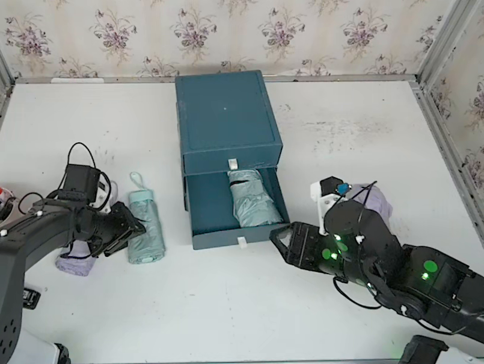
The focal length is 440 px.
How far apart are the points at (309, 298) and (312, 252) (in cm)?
24.7
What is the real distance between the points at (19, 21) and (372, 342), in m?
1.07
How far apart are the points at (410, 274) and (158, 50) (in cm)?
85.0
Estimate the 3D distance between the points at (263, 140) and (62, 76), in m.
0.69
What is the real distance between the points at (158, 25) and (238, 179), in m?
0.48
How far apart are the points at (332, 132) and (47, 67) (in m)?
0.80
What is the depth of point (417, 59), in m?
1.24
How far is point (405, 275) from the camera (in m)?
0.54
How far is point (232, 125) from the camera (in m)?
0.84
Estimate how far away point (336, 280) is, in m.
0.65
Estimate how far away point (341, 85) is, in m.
1.25
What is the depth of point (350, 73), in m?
1.27
